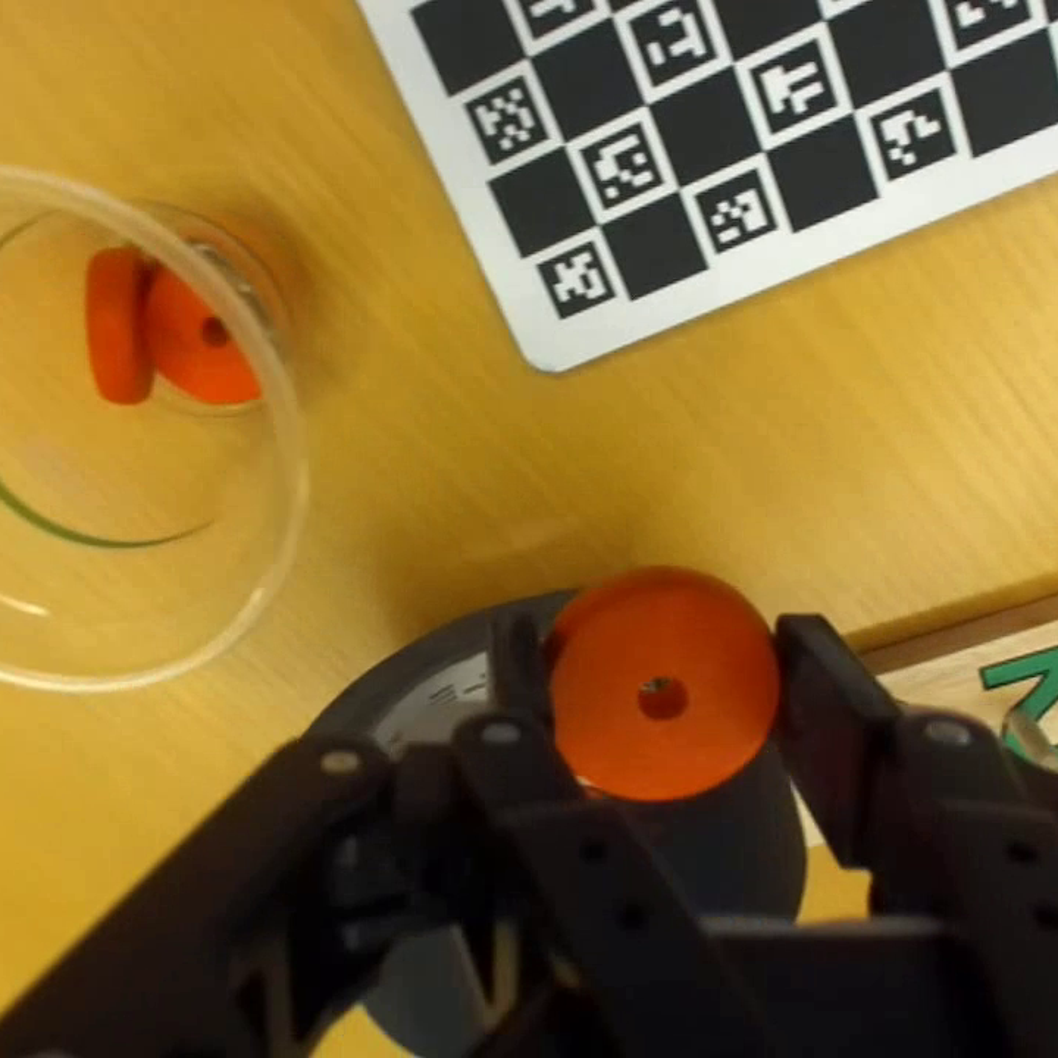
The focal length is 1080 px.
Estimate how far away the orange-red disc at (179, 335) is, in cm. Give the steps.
Real span ≈ 3.3 cm
Opposite edges: (146, 296), (237, 403)
Span in the image = √((237 − 146)² + (403 − 296)²) = 140 px
Distance from the camera = focal length × real span ÷ span in the image = 1080 × 3.3 ÷ 140 = 25.5 cm
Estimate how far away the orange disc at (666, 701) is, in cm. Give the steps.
Real span ≈ 3.6 cm
Opposite edges: (651, 567), (677, 798)
Span in the image = √((677 − 651)² + (798 − 567)²) = 232 px
Distance from the camera = focal length × real span ÷ span in the image = 1080 × 3.6 ÷ 232 = 16.8 cm
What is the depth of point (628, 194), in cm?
25.1
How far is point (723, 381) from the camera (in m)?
0.279
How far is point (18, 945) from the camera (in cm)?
39.4
